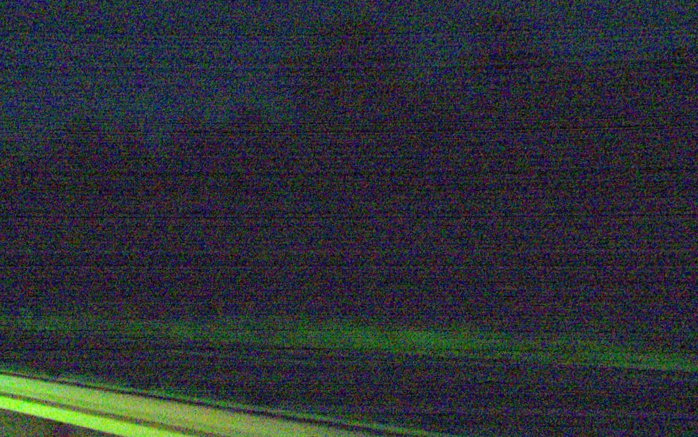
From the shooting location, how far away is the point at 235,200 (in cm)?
3913

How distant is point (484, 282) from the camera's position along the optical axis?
1090 inches

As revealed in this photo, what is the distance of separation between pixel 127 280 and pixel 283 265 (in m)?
12.9

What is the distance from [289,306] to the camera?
33646 mm

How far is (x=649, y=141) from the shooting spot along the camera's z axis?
1009 inches

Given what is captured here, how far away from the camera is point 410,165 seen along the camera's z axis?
31.4 metres

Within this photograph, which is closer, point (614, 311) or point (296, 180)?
point (614, 311)

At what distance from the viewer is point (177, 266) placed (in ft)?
125

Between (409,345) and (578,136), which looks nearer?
(409,345)

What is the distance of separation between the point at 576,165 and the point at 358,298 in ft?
35.5

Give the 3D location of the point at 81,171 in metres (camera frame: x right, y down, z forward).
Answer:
(-21.08, -3.75, 49.94)

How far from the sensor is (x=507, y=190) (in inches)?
1048

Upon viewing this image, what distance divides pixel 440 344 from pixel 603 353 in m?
5.27

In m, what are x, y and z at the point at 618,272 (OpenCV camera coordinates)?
(9.91, 2.02, 25.97)

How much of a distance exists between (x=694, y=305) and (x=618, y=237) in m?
3.27

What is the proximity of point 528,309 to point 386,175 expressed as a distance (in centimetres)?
915

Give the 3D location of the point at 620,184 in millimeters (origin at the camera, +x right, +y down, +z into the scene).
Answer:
(9705, -1129, 25539)

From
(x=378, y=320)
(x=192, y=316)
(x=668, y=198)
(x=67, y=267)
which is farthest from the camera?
(x=67, y=267)

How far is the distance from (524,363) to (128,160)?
35.9 m

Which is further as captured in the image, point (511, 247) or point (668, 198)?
point (511, 247)

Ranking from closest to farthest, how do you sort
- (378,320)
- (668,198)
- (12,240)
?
(668,198)
(378,320)
(12,240)

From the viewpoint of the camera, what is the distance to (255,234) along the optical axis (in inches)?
1372

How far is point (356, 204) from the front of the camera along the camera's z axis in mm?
32790
